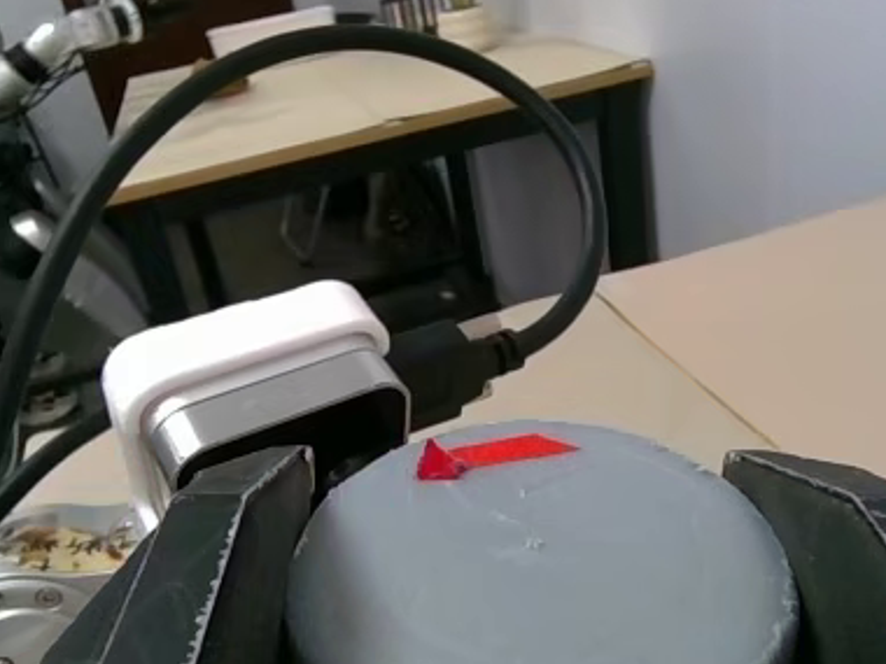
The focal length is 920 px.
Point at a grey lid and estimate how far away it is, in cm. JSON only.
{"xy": [549, 641], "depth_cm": 7.7}
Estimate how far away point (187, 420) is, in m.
0.14
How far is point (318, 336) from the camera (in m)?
0.15
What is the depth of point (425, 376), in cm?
17.0
